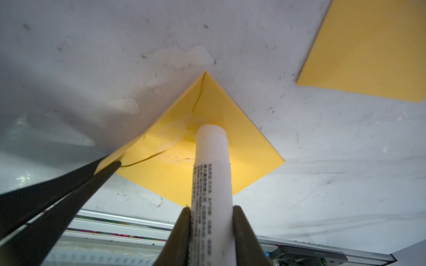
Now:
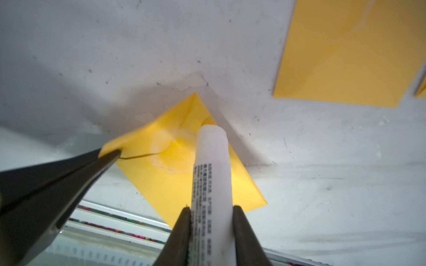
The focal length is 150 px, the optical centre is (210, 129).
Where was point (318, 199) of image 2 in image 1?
[317, 192]
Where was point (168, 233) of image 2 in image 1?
[159, 231]
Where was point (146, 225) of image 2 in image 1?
[131, 224]
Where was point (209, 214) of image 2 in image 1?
moved
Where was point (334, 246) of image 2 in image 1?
[319, 229]
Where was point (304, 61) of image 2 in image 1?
[343, 39]
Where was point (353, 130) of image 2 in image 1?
[370, 125]
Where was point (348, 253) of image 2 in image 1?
[329, 233]
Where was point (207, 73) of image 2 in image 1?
[217, 46]
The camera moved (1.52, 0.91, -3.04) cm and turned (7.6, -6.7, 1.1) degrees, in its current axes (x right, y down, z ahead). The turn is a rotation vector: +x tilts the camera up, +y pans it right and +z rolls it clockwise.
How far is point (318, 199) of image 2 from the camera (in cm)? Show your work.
Same point in image 1: (317, 192)
Lens distortion: small, but non-square pixels can throw off triangulation
Estimated depth ~ 17.9 cm
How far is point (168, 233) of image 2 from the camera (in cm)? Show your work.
Same point in image 1: (159, 231)
Lens distortion: small, but non-square pixels can throw off triangulation
Estimated depth ~ 20.7 cm
